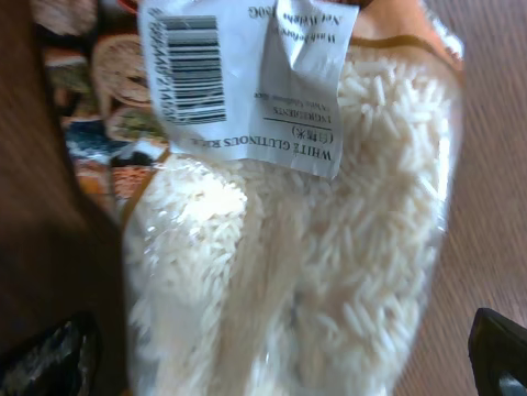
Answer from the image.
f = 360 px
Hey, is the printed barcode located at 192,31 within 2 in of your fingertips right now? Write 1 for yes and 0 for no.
0
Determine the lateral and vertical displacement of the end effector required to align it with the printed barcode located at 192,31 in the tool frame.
left by 0.8 in, up by 2.8 in
